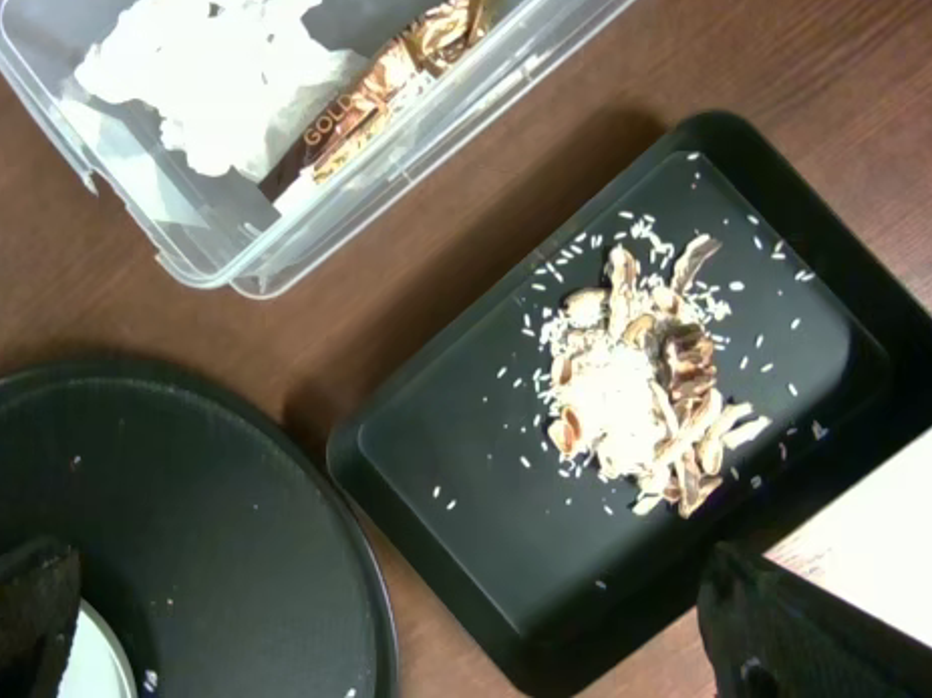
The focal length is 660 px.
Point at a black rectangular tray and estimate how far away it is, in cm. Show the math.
Location: (562, 576)
Edges: (439, 596), (850, 234)
Size in pixels = √((850 − 439)² + (596 − 234)²) = 548 px
Actual size ≈ 27.7 cm
Distance = focal length × actual size / size in pixels = 660 × 27.7 / 548 = 33.4 cm
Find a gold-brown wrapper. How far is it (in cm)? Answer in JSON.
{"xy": [441, 35], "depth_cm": 33.7}
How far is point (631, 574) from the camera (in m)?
0.361
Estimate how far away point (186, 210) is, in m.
0.332
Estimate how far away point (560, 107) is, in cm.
36.1
